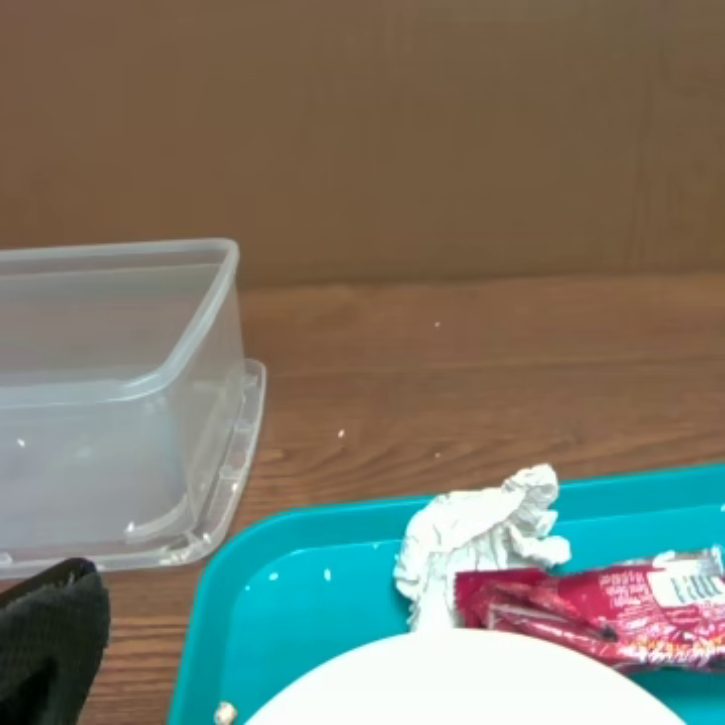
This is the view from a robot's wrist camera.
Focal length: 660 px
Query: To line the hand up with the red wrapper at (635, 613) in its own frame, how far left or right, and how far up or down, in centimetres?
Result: 9.1 cm right, 14.2 cm down
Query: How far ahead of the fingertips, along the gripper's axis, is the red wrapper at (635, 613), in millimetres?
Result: 129 mm
